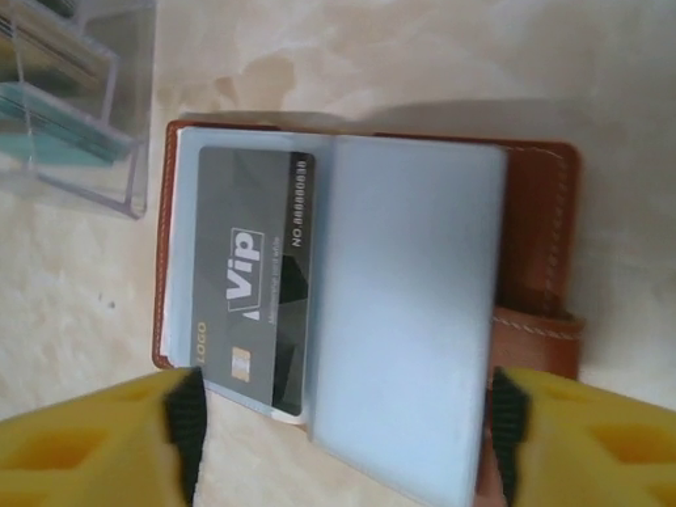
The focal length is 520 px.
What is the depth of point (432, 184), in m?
0.136
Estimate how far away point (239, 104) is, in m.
0.196
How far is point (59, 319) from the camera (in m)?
0.267
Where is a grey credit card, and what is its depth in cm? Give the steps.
Pixel: (254, 193)
Endpoints: (246, 396), (257, 149)
Size in the image = √((257 − 246)² + (396 − 149)²) = 247 px
Actual size ≈ 8.5 cm
Distance from the camera = focal length × actual size / size in the image = 520 × 8.5 / 247 = 17.9 cm
